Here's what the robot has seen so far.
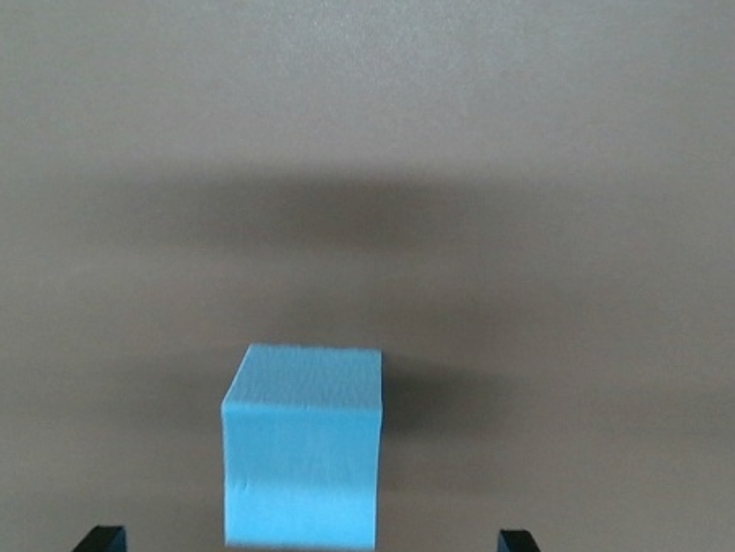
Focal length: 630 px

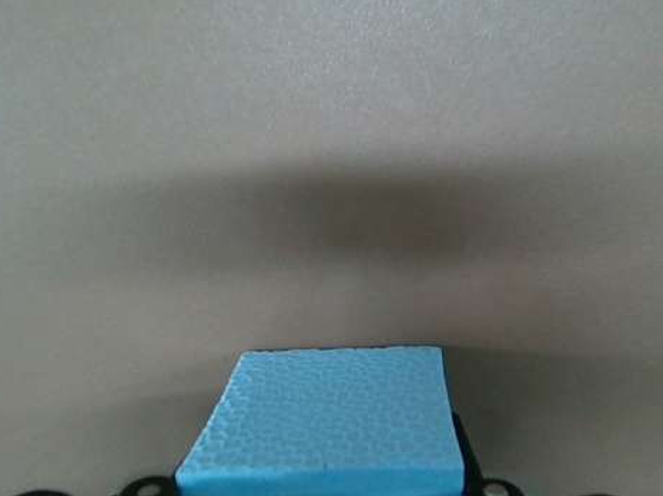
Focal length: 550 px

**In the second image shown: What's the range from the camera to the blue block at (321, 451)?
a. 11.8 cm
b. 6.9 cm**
a

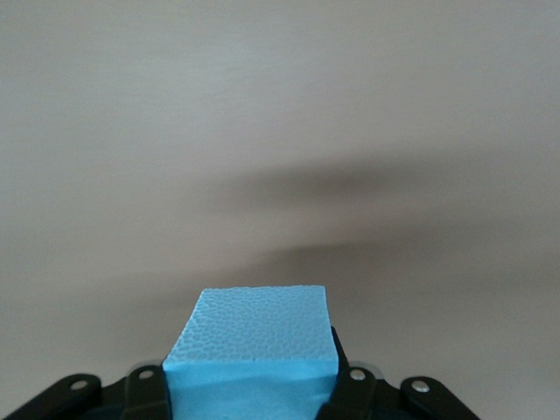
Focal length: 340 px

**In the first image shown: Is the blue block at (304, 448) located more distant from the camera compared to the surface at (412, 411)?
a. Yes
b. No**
b

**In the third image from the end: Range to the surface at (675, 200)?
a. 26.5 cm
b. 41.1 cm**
a

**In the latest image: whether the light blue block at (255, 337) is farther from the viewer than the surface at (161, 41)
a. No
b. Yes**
a

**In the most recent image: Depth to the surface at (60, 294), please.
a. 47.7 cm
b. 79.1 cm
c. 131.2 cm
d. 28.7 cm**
d

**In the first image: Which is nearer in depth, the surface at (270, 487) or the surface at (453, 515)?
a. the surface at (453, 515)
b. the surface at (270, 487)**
b

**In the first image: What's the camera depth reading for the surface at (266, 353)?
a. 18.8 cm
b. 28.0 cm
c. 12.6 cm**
b

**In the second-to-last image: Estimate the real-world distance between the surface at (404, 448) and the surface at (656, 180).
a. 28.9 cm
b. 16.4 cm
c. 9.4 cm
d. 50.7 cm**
c

